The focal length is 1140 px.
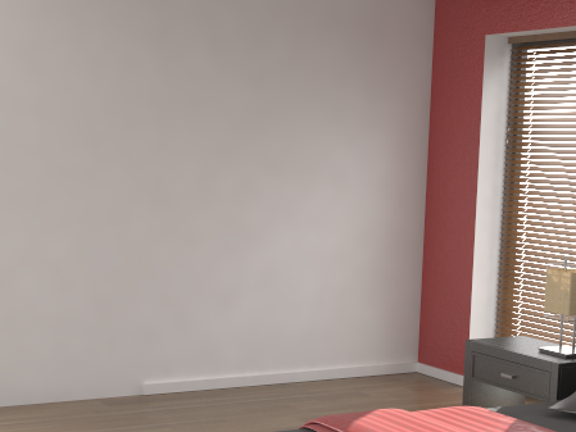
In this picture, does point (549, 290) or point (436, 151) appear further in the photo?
point (436, 151)

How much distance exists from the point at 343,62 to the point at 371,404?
2.04 metres

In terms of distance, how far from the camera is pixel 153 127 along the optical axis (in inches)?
246

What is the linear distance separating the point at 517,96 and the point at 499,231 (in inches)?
32.0

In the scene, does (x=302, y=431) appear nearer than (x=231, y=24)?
Yes

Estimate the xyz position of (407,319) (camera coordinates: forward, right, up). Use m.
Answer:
(7.21, 0.76, -0.66)

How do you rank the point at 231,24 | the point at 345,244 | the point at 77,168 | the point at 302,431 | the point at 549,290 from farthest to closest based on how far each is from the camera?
the point at 345,244
the point at 231,24
the point at 77,168
the point at 549,290
the point at 302,431

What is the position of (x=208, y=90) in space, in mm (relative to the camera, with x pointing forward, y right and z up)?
(6395, -444, 700)

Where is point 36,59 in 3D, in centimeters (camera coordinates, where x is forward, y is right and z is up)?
(589, -129, 80)

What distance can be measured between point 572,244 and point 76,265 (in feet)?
8.99

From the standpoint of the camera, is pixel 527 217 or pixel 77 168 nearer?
pixel 77 168

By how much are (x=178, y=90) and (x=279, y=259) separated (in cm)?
116

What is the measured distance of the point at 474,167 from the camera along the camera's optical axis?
6.81 m

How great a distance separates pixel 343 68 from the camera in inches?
269

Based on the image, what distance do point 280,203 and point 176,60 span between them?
1037mm

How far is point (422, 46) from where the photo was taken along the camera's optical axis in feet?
23.3

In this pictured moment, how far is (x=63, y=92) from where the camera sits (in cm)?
598

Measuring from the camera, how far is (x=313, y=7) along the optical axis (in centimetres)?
670

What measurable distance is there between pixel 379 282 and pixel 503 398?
127 cm

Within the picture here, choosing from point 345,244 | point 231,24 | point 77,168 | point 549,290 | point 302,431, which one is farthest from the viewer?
point 345,244

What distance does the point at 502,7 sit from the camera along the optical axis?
260 inches

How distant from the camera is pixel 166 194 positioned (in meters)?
6.31

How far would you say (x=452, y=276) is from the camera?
6.98m
